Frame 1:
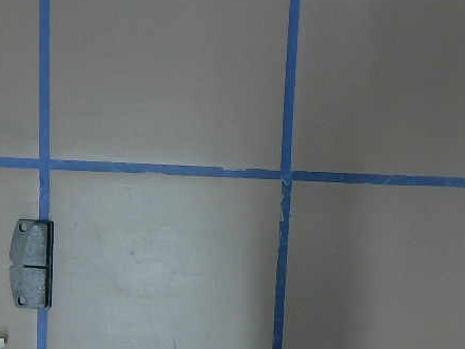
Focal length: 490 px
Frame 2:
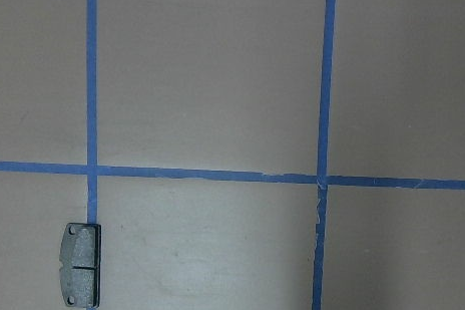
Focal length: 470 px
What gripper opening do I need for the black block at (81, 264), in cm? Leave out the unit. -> 4.1
